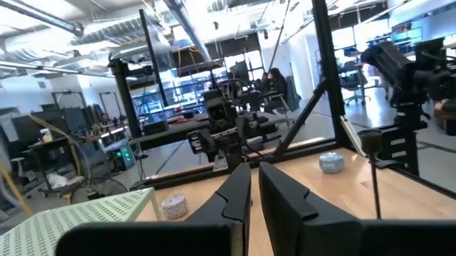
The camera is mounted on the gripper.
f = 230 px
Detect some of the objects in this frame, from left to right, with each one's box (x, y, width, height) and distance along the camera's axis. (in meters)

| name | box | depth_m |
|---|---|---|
| green perforated metal box | [0, 188, 156, 68] | 0.313 |
| black office chair | [8, 140, 28, 46] | 3.812 |
| black monitor | [11, 116, 30, 28] | 3.758 |
| black monitor | [32, 110, 39, 29] | 4.041 |
| black monitor | [63, 107, 27, 27] | 4.341 |
| white patterned round container | [161, 194, 27, 25] | 0.549 |
| white patterned round container | [319, 152, 25, 22] | 0.595 |
| black office chair | [339, 61, 31, 45] | 4.255 |
| black funnel-shaped stand | [358, 129, 24, 90] | 0.311 |

